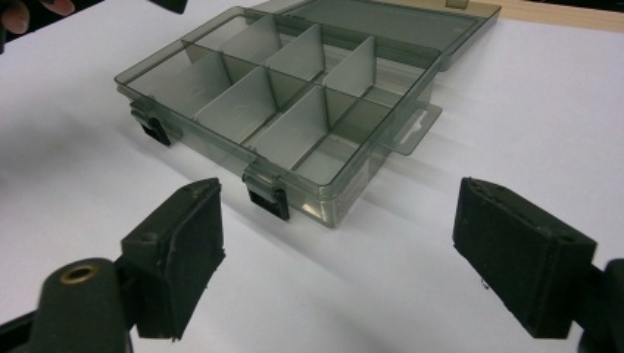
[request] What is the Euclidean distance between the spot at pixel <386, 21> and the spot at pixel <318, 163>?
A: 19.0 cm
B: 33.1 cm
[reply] A
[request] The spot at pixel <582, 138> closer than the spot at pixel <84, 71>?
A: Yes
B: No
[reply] A
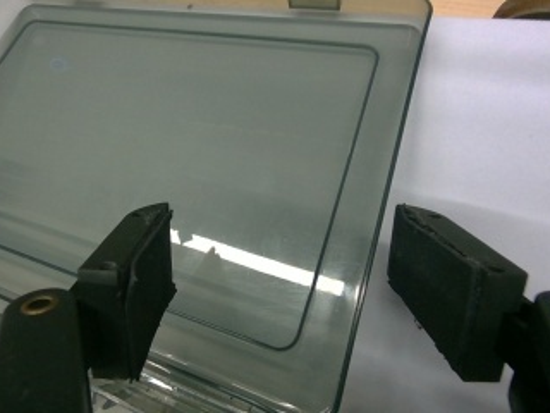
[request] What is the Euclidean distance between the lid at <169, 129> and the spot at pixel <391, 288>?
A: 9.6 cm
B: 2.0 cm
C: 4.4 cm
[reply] A
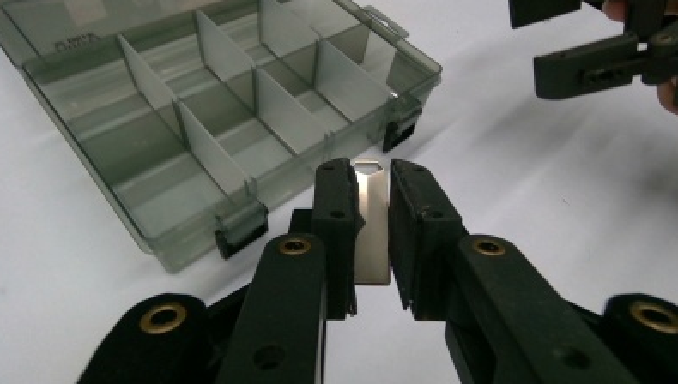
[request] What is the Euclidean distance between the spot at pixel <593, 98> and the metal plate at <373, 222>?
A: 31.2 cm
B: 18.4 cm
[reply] A
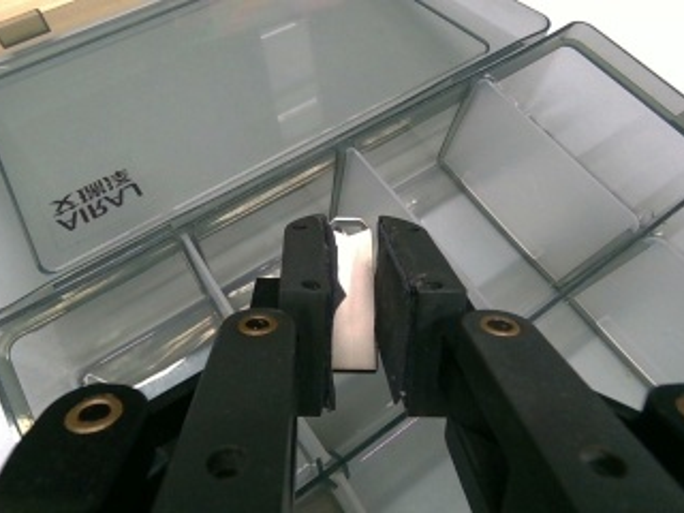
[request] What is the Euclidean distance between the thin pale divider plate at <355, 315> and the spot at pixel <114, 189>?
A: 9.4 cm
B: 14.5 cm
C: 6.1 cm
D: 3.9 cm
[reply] A
